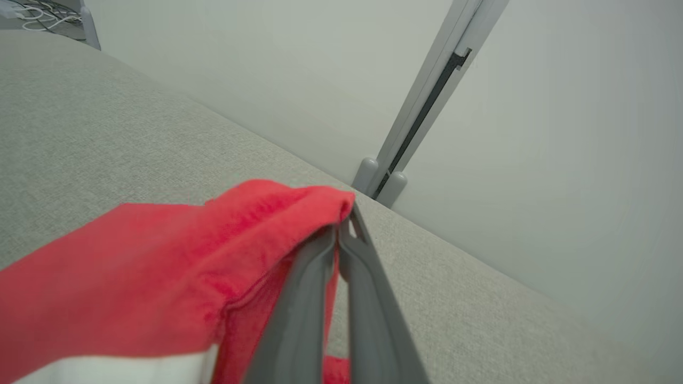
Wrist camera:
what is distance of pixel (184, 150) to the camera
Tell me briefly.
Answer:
I'd estimate 27 cm.
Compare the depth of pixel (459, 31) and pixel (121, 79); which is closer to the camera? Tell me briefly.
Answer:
Closer: pixel (121, 79)
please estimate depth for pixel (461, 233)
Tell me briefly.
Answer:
About 58 cm from the camera.
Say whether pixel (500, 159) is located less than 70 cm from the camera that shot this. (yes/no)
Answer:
Yes.
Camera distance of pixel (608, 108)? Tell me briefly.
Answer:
36 cm from the camera.
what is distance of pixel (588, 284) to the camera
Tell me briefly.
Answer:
Roughly 50 cm from the viewpoint.
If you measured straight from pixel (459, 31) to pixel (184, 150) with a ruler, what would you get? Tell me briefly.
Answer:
Around 42 cm.
